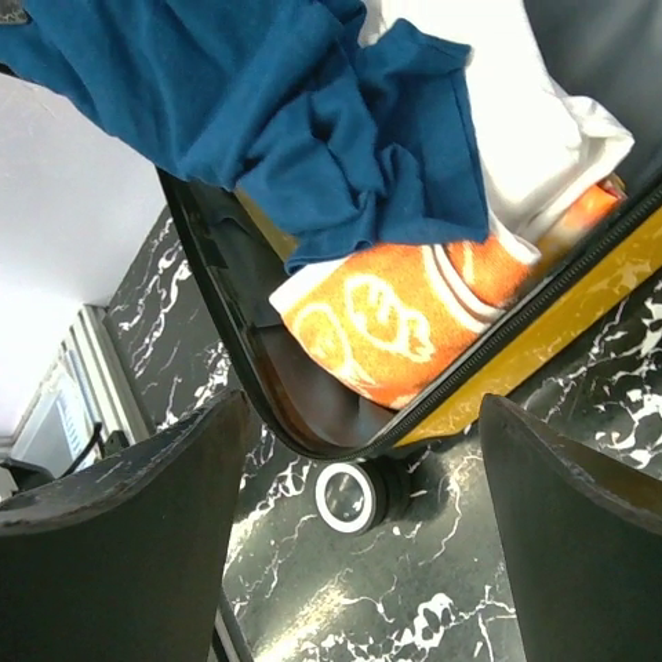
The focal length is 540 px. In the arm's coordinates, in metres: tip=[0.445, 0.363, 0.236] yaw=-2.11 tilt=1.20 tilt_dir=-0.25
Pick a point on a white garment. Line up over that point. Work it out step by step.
White garment: at (549, 144)
Where the gripper would land: (588, 436)
Offset right in the image ≈ 0.023 m (as if seen from straight overhead; perspective puts the point's pixel left of the landing spot)
Offset up in the image ≈ 0.135 m
Image right, in the arm's axes = (cos(yaw), sin(yaw)) = (cos(-2.11), sin(-2.11)) = (-0.513, -0.858)
Image up, in the arm's axes = (-sin(yaw), cos(yaw)) = (0.858, -0.513)
Move = offset right * image right + offset up * image up = 0.023 * (-0.513, -0.858) + 0.135 * (0.858, -0.513) = (0.104, -0.089) m
Goal = tip + move = (0.445, 0.363) + (0.104, -0.089) = (0.549, 0.274) m
Length of the move = sqrt(0.104^2 + (-0.089)^2) = 0.137 m
Lined up already (within 0.02 m)? 0.137 >= 0.02, so no
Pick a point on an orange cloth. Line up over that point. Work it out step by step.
Orange cloth: at (384, 316)
Where the gripper would land: (588, 436)
Offset right in the image ≈ -0.060 m
Offset up in the image ≈ 0.058 m
Image right, in the arm's axes = (cos(yaw), sin(yaw)) = (cos(-2.11), sin(-2.11)) = (-0.513, -0.858)
Image up, in the arm's axes = (-sin(yaw), cos(yaw)) = (0.858, -0.513)
Move = offset right * image right + offset up * image up = -0.060 * (-0.513, -0.858) + 0.058 * (0.858, -0.513) = (0.081, 0.022) m
Goal = tip + move = (0.445, 0.363) + (0.081, 0.022) = (0.526, 0.385) m
Length of the move = sqrt(0.081^2 + 0.022^2) = 0.084 m
Lined up already (within 0.02 m)? 0.084 >= 0.02, so no
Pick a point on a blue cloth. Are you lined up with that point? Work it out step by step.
Blue cloth: at (255, 95)
Where the gripper would land: (588, 436)
Offset right in the image ≈ -0.105 m
Offset up in the image ≈ 0.177 m
Image right, in the arm's axes = (cos(yaw), sin(yaw)) = (cos(-2.11), sin(-2.11)) = (-0.513, -0.858)
Image up, in the arm's axes = (-sin(yaw), cos(yaw)) = (0.858, -0.513)
Move = offset right * image right + offset up * image up = -0.105 * (-0.513, -0.858) + 0.177 * (0.858, -0.513) = (0.206, -0.001) m
Goal = tip + move = (0.445, 0.363) + (0.206, -0.001) = (0.651, 0.362) m
Length of the move = sqrt(0.206^2 + (-0.001)^2) = 0.206 m
Lined up (within 0.02 m)? 0.206 >= 0.02, so no
